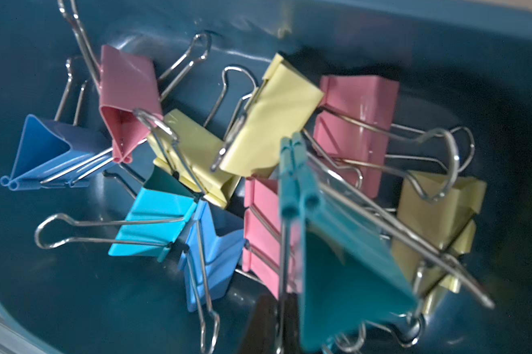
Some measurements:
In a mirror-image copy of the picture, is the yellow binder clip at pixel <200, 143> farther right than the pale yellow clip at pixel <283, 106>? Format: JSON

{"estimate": "yes"}

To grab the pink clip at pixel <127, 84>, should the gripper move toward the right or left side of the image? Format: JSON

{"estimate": "left"}

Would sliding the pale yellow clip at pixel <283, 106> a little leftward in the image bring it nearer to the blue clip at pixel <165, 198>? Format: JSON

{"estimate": "yes"}

